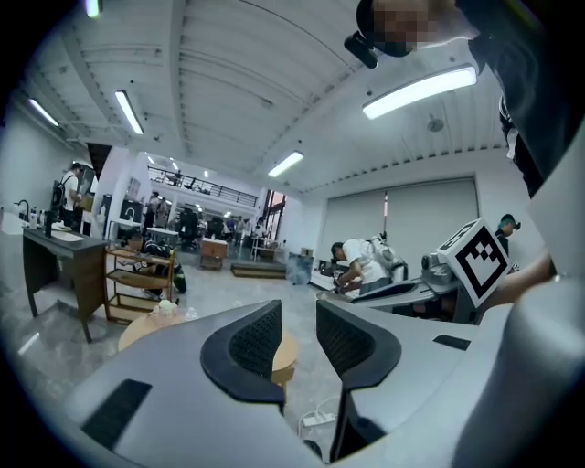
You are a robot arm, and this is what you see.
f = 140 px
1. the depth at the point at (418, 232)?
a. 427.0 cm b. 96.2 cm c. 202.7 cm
c
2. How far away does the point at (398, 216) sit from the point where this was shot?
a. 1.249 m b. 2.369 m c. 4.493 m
b
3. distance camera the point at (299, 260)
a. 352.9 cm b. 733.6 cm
a
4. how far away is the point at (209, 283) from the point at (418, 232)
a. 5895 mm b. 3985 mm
b
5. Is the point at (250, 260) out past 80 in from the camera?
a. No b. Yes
b
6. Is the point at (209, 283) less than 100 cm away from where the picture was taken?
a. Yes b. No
b
